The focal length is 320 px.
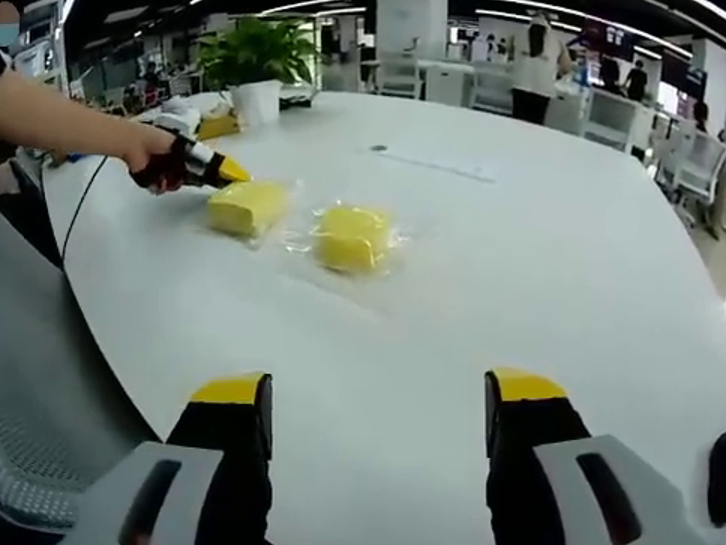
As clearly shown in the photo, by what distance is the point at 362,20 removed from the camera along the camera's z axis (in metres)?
4.33

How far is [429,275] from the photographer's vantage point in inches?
12.97

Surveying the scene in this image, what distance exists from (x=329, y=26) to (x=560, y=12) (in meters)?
4.52

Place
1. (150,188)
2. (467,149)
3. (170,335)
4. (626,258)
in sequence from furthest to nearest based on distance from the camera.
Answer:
(467,149) > (150,188) > (626,258) > (170,335)

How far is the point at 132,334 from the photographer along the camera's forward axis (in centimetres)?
26.0

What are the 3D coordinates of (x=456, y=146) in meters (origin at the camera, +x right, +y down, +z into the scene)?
(0.210, -0.279, 0.647)

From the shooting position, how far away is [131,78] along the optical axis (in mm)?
3757

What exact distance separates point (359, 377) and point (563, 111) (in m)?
3.05

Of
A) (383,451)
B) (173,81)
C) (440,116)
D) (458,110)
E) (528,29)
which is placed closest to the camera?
(383,451)

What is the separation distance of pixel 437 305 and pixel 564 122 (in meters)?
2.96

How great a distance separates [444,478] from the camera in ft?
0.58

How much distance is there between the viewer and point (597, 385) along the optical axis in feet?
0.69

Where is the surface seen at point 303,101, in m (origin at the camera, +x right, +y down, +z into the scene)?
(-0.208, -0.577, 0.954)

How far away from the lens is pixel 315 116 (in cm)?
86.4

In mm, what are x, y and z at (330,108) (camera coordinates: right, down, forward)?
(-111, -535, 942)

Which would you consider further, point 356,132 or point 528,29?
point 528,29

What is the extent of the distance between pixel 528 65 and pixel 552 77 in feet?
0.76

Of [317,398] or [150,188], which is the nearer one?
[317,398]

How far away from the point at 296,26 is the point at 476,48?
5.05 metres

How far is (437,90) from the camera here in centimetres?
274.8

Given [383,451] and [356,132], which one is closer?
[383,451]

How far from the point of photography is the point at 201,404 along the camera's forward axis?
8.2 centimetres

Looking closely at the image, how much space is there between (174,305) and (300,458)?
209 millimetres
